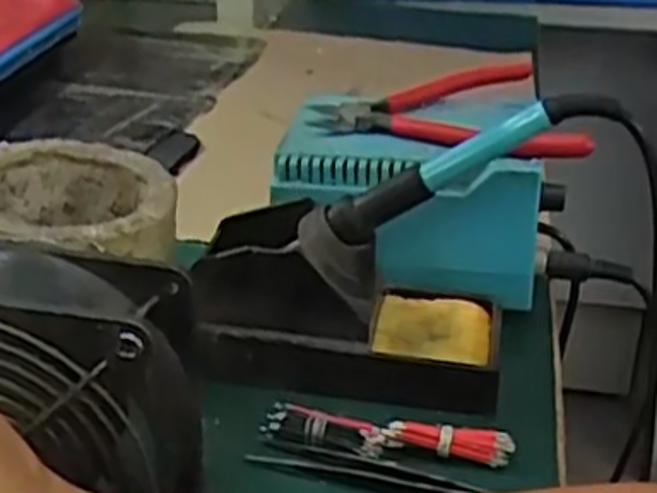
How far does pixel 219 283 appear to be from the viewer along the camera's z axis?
0.448 m

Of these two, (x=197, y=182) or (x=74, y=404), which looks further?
(x=197, y=182)

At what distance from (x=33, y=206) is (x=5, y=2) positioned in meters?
0.505

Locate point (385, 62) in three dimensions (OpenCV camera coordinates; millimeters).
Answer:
(62, -200, 1049)

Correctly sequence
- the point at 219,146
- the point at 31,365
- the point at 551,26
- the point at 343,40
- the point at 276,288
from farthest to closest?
the point at 551,26 > the point at 343,40 > the point at 219,146 > the point at 276,288 > the point at 31,365

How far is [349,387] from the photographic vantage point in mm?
458

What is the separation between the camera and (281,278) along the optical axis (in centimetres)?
44.3

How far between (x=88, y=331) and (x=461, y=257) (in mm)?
264

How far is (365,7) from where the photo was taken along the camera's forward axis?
129.6 centimetres

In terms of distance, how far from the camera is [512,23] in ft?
4.290

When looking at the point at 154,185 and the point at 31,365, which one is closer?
the point at 31,365

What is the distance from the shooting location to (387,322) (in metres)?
0.490

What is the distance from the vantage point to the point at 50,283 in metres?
0.308

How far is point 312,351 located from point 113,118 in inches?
14.63

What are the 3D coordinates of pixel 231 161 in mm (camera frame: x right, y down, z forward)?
(-79, -69, 791)

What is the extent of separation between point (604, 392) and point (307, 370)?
4.948 ft

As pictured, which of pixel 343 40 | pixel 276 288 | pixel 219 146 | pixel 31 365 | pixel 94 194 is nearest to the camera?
pixel 31 365

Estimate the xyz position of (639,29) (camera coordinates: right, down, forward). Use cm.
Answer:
(43.8, -30.5, 135.2)

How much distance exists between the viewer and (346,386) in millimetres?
458

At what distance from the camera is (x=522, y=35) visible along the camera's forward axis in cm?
135.0

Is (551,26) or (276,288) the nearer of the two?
(276,288)

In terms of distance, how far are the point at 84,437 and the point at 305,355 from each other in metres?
0.168
